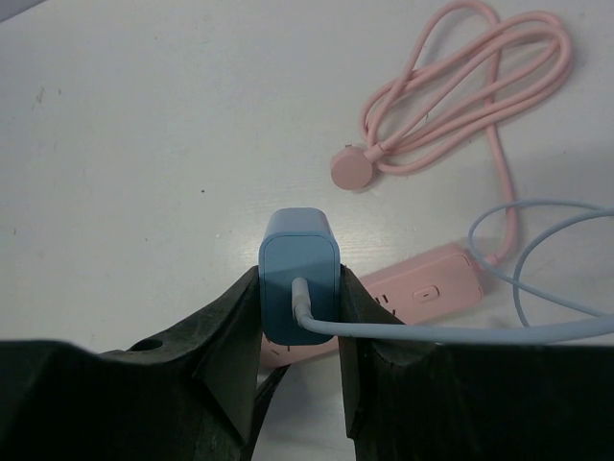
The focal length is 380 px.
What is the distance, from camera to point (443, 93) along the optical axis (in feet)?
1.058

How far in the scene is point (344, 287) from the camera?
0.395 ft

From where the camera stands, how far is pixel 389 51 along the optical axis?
357 mm

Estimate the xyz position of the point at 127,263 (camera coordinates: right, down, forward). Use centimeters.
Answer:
(-23.1, 4.3, 46.1)

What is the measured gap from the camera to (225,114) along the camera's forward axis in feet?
1.406

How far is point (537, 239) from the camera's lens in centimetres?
28.5

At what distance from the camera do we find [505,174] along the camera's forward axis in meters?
0.300

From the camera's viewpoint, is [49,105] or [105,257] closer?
[105,257]

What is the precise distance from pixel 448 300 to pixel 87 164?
1.629 ft

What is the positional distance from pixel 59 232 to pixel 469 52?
553 millimetres

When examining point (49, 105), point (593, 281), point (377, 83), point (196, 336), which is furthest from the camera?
point (49, 105)

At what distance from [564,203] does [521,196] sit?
0.030 metres

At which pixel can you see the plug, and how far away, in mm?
(298,257), 125 mm

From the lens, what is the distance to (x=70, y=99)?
21.83 inches

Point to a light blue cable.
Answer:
(537,331)

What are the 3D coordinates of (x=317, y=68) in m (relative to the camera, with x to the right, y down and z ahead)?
(0.002, -0.165, 0.387)

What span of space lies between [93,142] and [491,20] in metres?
0.504

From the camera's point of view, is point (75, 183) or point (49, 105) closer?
point (75, 183)

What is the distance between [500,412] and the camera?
0.099 ft

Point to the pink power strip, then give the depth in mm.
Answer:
(421, 289), 297 mm
